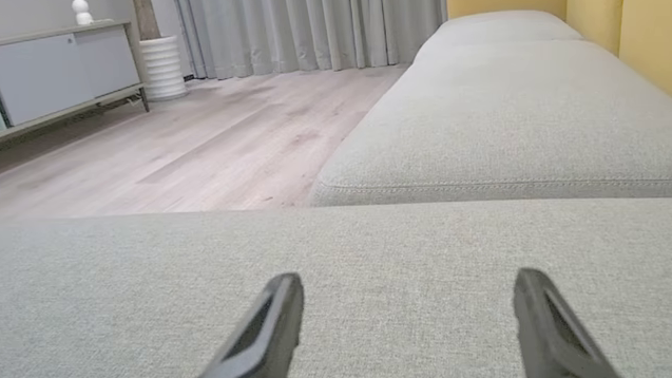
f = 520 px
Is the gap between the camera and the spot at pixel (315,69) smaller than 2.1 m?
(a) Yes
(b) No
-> b
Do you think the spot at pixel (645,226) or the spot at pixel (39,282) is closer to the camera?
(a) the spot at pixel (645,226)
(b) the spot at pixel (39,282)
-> a
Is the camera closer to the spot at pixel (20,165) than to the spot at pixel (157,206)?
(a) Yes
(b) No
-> b
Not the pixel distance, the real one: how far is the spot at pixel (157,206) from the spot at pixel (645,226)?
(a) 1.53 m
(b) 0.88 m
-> a
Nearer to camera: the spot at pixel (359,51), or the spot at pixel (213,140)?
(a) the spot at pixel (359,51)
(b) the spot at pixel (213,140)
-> b
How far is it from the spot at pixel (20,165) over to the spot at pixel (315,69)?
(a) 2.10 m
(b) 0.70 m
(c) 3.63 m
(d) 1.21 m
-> a
